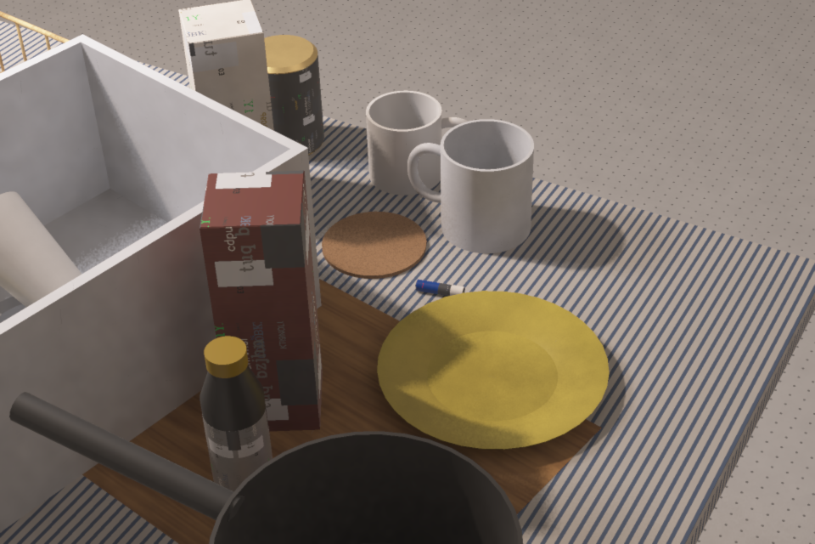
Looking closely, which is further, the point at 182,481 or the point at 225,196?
the point at 225,196

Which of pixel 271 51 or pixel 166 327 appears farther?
pixel 271 51

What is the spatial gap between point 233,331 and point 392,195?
362mm

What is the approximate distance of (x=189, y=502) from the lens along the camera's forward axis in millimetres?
889

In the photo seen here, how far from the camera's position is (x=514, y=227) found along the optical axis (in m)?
1.256

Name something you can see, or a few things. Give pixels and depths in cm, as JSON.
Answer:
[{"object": "coaster", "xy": [373, 245], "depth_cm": 127.4}, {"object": "bottle", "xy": [233, 413], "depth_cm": 96.4}]

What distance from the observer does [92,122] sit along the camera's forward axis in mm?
1306

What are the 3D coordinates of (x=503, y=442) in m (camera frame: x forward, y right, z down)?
(1.056, 0.076, 0.134)

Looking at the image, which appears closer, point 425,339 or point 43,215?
point 425,339

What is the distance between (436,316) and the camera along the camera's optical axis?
1.178 meters

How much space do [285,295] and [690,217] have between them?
1.929 m

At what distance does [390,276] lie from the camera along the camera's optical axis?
124.3cm

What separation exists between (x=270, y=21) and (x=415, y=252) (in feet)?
7.731

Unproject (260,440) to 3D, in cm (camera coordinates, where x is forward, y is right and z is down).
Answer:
(99.3, -10.9, 12.4)

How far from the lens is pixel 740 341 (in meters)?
1.162

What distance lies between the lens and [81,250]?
1.280 metres

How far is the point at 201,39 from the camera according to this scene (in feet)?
3.936

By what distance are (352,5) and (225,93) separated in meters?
2.389
